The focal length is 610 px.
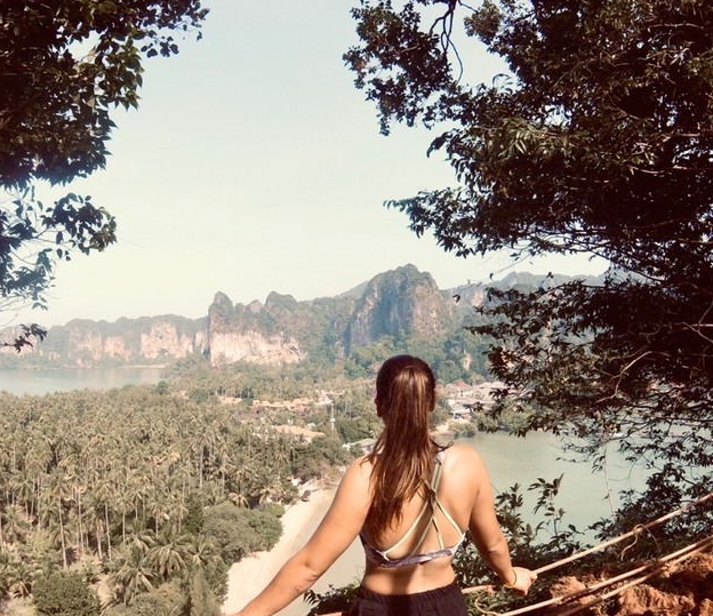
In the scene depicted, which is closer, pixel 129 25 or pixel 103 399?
pixel 129 25

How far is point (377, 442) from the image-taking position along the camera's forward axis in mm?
1385

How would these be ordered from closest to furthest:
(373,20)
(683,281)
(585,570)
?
(585,570) < (683,281) < (373,20)

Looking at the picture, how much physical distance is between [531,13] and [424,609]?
4.60m

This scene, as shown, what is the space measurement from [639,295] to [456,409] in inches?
2839

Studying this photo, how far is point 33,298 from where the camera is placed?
3398mm

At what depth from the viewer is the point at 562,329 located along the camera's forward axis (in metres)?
5.25

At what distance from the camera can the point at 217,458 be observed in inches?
1736

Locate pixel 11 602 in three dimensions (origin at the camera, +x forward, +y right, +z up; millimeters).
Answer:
(22009, -12916, -11067)

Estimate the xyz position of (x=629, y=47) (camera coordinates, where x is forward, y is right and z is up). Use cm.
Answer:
(355, 151, 144)

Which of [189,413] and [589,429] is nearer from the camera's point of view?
[589,429]

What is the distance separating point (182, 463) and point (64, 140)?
4205 centimetres

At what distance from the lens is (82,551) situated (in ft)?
101

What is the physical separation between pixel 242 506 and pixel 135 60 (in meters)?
39.7

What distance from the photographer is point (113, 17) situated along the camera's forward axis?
8.50 ft

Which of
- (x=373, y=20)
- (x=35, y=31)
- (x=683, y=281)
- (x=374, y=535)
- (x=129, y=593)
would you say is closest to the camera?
(x=374, y=535)

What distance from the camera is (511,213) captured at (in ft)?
13.5

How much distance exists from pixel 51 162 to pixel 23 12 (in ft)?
2.79

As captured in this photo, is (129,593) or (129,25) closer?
(129,25)

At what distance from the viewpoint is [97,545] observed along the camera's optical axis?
101 ft

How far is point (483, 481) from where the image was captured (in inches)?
58.8

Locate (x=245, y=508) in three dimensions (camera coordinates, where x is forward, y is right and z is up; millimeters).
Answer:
(38658, -7195, -12942)

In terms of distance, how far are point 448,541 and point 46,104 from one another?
2.17 m
